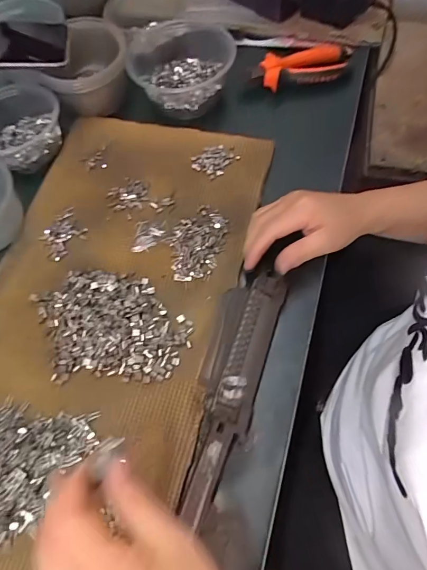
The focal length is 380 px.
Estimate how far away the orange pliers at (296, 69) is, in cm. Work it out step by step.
Opposite edges: (252, 76), (347, 56)
True size parallel to the image plane ≈ 13.2 cm
Size in pixels = √((347 − 252)² + (76 − 56)²) = 97 px
Depth = focal length × true size ÷ size in pixels = 380 × 13.2 ÷ 97 = 51.7 cm
